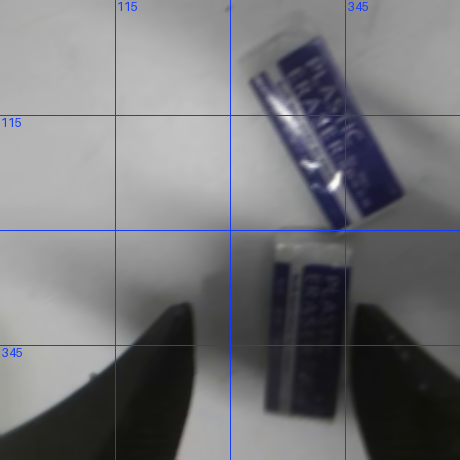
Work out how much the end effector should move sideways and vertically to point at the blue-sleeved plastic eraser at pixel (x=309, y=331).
1.0 cm right and 0.2 cm up
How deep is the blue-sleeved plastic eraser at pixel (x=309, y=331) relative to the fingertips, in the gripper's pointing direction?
0.5 cm
